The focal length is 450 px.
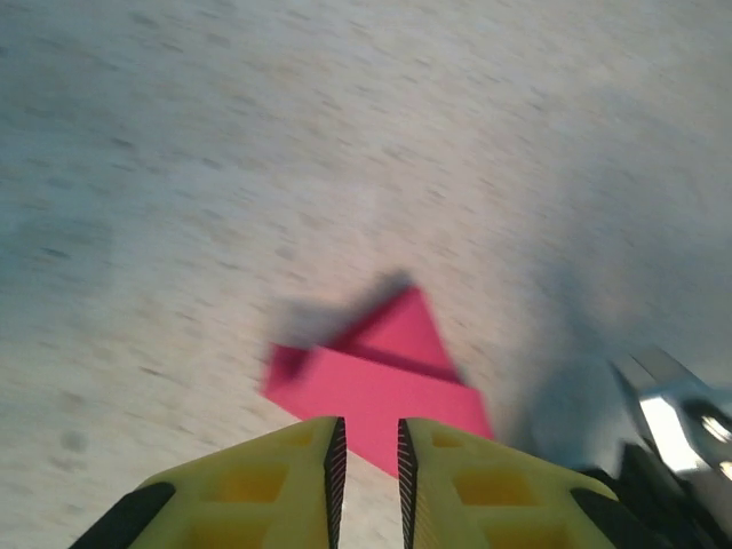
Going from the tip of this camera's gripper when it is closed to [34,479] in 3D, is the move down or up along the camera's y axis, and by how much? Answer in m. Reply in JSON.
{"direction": "down", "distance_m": 0.022}

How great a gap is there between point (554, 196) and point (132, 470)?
23.7cm

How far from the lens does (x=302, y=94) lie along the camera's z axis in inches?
6.35

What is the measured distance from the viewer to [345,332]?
17.6 cm

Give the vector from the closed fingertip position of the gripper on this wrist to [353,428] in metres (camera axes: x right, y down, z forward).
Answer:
(-0.006, 0.025, 0.077)

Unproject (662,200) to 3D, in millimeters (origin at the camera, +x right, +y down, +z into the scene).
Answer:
(222, -55, 329)

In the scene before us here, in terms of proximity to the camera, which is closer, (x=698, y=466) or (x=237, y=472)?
(x=237, y=472)

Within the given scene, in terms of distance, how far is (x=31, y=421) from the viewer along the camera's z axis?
0.120 m

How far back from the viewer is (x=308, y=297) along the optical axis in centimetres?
16.6

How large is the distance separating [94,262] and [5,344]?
3.0 centimetres

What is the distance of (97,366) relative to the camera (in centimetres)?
12.8

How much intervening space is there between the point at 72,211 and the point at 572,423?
0.911ft

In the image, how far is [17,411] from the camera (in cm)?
11.8

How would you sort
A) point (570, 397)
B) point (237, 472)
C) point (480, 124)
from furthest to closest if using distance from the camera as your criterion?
point (570, 397), point (480, 124), point (237, 472)

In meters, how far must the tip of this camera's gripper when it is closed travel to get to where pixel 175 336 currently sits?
0.079

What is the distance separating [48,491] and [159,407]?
3.4cm

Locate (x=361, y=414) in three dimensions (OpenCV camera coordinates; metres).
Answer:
(-0.002, 0.054, 0.171)

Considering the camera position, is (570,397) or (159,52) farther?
(570,397)

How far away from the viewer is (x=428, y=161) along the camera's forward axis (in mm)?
197

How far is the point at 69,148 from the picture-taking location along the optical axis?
0.122 meters

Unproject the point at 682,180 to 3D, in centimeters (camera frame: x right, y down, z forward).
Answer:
(24.9, -7.4, 34.7)

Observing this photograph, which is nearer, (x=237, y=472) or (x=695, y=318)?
(x=237, y=472)

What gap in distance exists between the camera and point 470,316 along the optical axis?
0.708 feet

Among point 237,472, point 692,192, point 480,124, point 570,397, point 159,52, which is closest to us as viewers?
point 237,472

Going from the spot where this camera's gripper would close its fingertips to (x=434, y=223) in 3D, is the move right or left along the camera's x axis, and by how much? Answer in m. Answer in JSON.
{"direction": "right", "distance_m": 0.029}

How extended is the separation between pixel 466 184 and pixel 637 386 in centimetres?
11.6

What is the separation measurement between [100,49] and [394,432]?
0.164 metres
